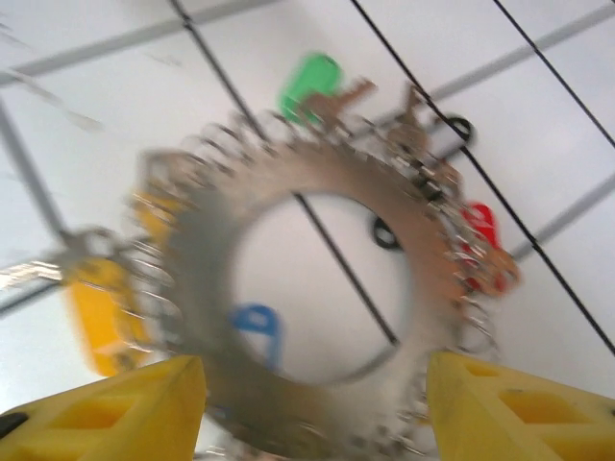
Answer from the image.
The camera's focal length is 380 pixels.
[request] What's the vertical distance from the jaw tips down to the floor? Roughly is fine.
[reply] 7 cm
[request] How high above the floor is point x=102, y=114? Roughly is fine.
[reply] 0 cm
